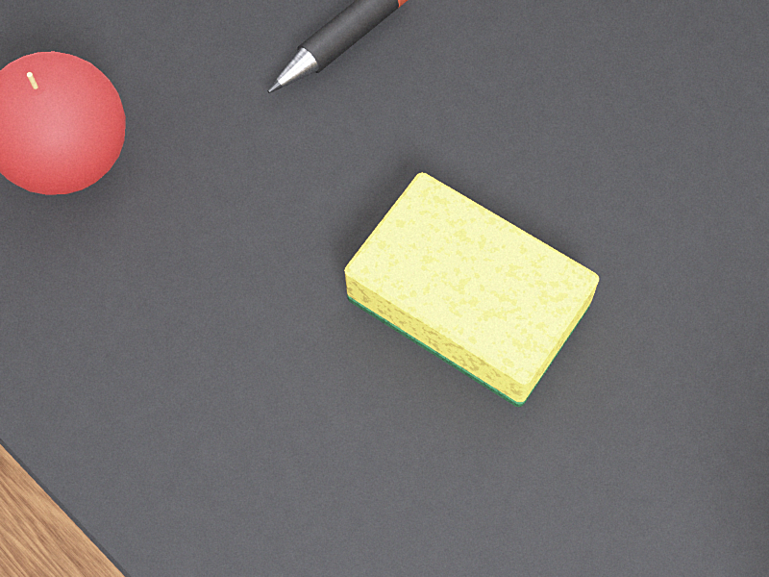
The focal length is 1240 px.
Length of the straight line joining the surface at x=346, y=72 and the sponge @ x=470, y=288, in centimeters? 15.9 cm.
Depth of the sponge @ x=470, y=288 from the viewer, in centimeters? 57.1 cm.
How far is the surface at x=113, y=486 away from the surface at x=86, y=183, in centimeters? 15.0 cm.
Can you tell how far the surface at x=113, y=486 is from the camera, in centimeters? 56.9 cm.
Depth estimate for the surface at x=7, y=51, please. (Unit: centimeters) 67.1 cm.
Report the depth value at the surface at x=346, y=72. (Unit: centimeters) 66.2 cm.
